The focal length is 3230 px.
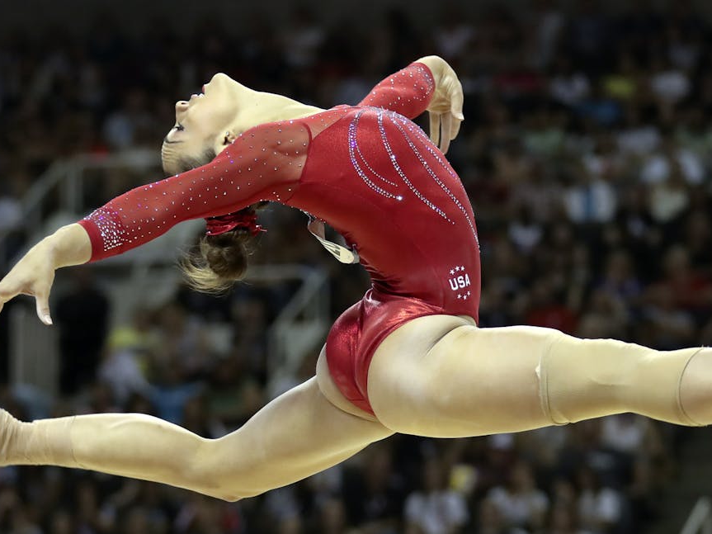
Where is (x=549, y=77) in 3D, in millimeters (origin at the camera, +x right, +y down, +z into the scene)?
(1506, -1474, 25167)

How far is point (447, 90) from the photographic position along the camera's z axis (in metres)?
8.89

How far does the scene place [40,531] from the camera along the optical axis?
20.0m

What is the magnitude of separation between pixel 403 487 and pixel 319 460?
1080 centimetres

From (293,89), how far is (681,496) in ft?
27.4

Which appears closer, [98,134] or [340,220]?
[340,220]

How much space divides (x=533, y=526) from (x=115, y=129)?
9.90 metres

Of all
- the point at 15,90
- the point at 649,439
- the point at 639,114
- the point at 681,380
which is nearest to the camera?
the point at 681,380

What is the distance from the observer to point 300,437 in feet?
26.5

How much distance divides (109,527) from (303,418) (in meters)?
11.5

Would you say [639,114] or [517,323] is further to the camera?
[639,114]

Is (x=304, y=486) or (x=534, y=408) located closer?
(x=534, y=408)

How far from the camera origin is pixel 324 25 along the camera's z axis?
29789 millimetres

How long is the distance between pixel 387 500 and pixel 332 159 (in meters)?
11.4

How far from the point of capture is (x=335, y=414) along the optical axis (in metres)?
8.04

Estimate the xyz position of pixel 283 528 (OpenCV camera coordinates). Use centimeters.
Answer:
(-42, 150, 1849)

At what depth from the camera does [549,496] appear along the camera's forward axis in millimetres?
18360

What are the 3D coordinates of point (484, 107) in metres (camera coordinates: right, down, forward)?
(0.97, -1.20, 24.30)

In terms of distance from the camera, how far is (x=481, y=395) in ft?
23.3

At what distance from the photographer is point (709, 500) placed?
1782cm

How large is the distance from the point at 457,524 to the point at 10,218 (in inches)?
308

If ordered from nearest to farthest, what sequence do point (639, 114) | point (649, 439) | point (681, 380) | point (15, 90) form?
1. point (681, 380)
2. point (649, 439)
3. point (639, 114)
4. point (15, 90)

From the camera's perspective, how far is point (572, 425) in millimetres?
19107
